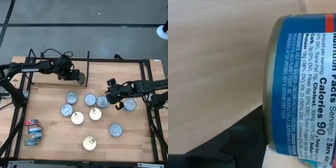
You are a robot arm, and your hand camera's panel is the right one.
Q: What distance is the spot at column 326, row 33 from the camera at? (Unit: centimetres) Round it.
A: 8 centimetres
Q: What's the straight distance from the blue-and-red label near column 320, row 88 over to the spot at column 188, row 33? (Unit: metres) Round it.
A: 0.12 metres
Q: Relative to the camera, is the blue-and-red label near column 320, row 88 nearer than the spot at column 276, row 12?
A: Yep
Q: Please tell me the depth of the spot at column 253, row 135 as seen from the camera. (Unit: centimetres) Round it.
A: 8 centimetres
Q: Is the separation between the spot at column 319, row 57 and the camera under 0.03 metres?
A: Nope
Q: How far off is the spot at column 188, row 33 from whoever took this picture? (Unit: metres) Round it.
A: 0.17 metres
